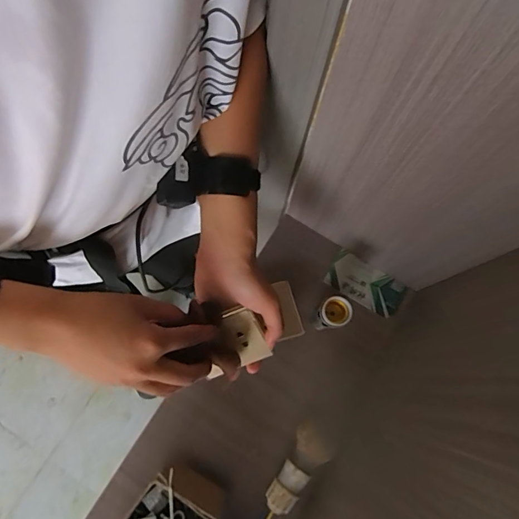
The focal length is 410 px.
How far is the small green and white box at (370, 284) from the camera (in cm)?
63.9
